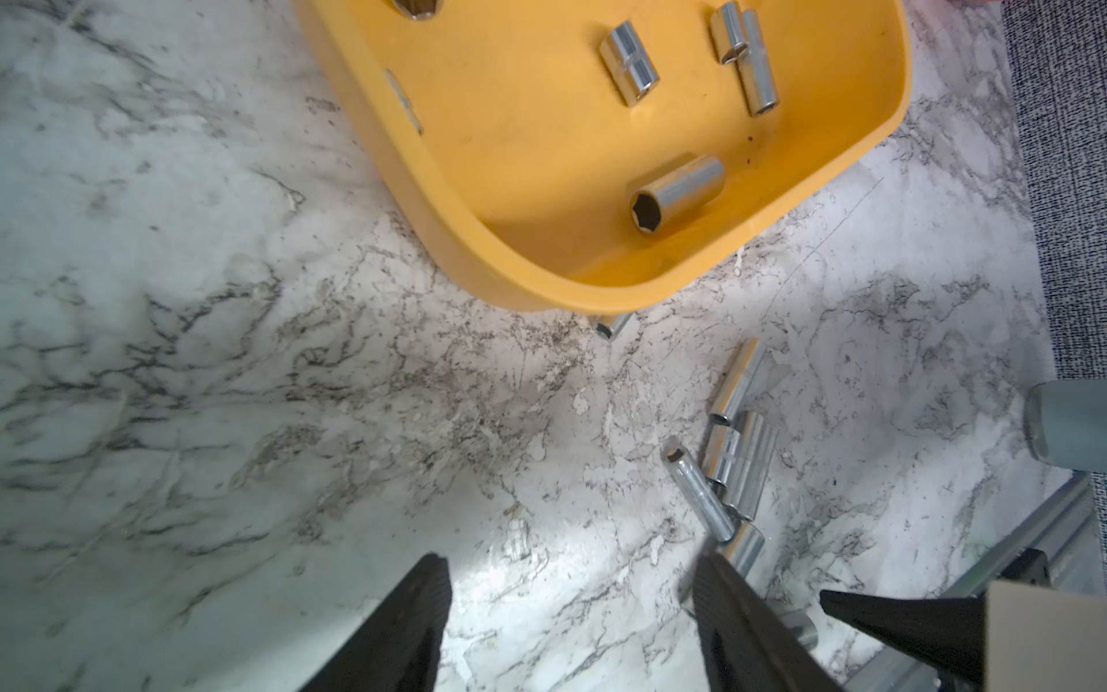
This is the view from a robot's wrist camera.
Estimate the camera's range to the thin socket seen at (682, 191).
Answer:
0.164 m.
How far should the jaws open to grab the thin socket seen at (682, 191)?
Answer:
0.017 m.
The thin socket seen at (682, 191) length?
Answer:
0.047 m.
